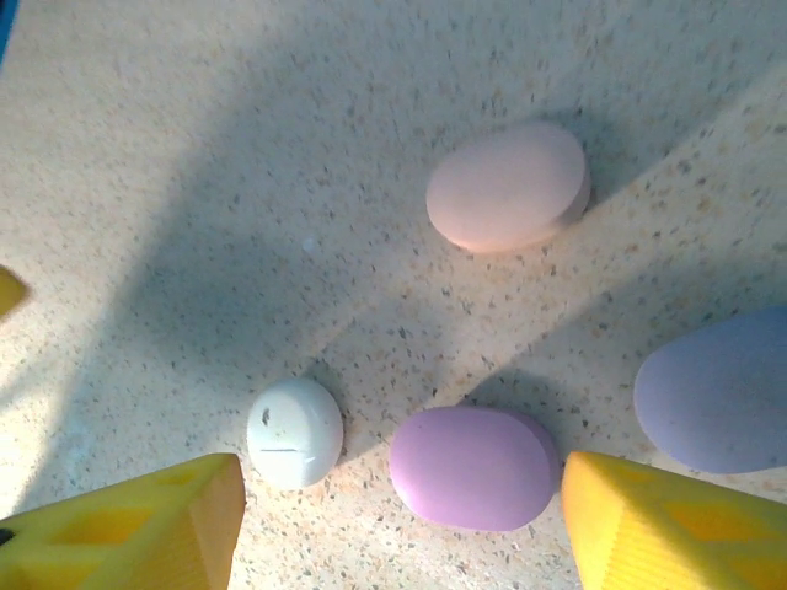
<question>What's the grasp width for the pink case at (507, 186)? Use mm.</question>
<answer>about 59 mm</answer>
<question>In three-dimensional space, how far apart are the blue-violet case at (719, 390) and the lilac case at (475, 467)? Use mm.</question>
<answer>about 76 mm</answer>
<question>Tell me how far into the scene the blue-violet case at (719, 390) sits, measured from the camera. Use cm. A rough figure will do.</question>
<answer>about 13 cm</answer>
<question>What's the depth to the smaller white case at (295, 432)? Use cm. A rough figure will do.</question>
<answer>about 21 cm</answer>
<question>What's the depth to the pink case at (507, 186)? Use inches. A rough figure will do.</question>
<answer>about 7 in</answer>
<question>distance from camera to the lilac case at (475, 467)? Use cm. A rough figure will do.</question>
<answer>about 16 cm</answer>
